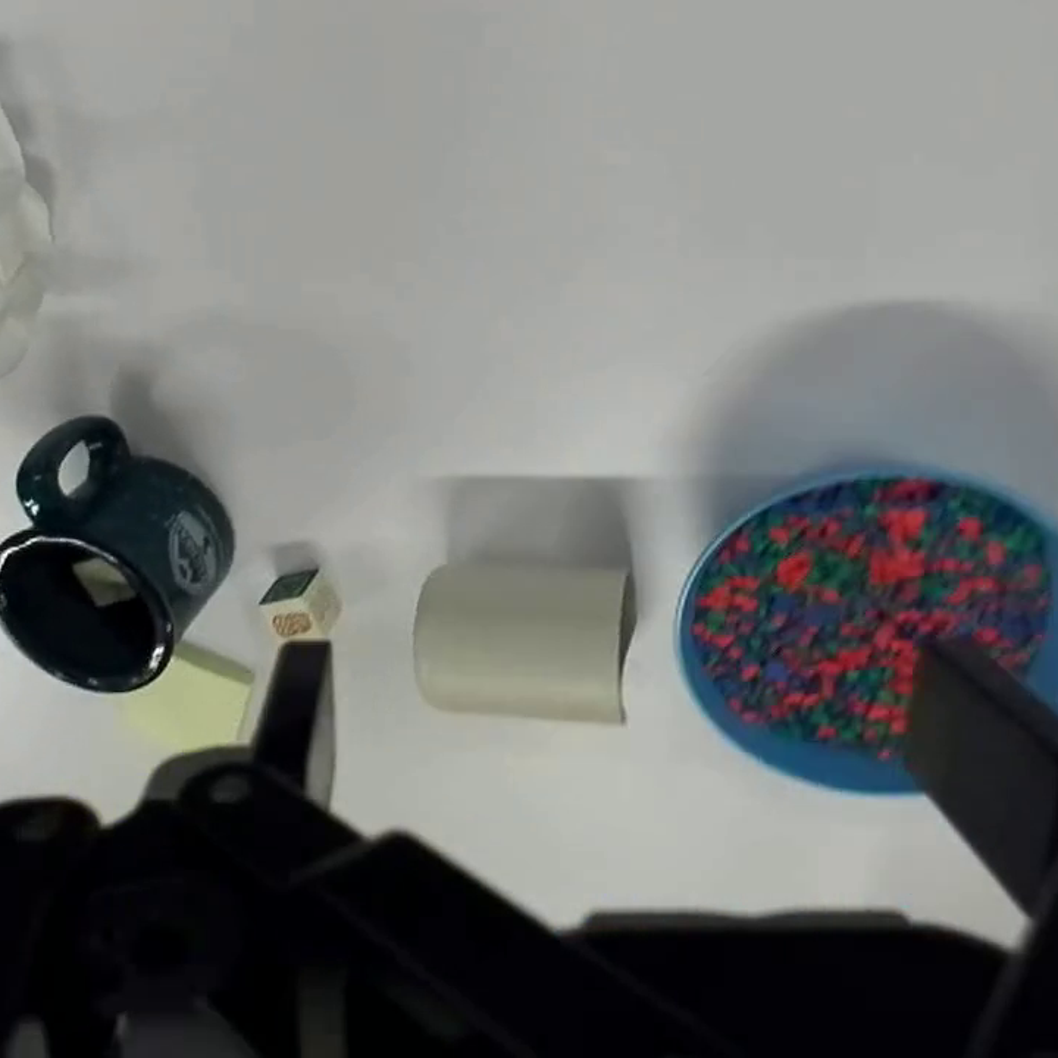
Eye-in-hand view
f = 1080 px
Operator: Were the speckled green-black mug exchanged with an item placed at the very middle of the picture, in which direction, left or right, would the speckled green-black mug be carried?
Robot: right
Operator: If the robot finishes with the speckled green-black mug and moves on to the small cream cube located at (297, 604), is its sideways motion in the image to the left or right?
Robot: right
